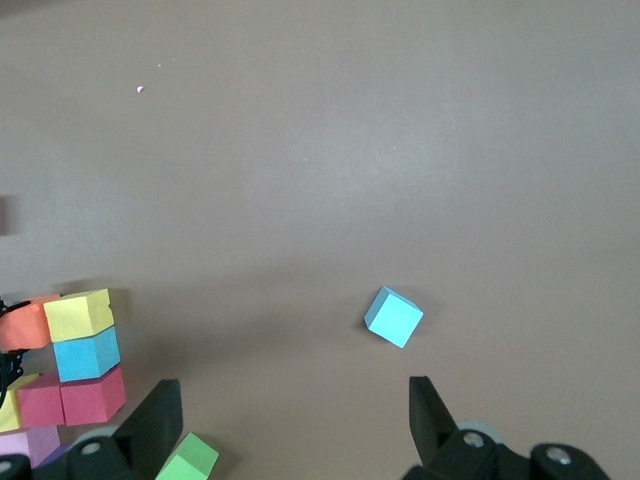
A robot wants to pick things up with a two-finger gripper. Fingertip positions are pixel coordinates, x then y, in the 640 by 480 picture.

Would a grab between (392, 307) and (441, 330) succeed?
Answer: No

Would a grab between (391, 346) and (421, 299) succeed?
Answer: Yes

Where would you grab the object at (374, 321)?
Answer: [[388, 342], [395, 286]]

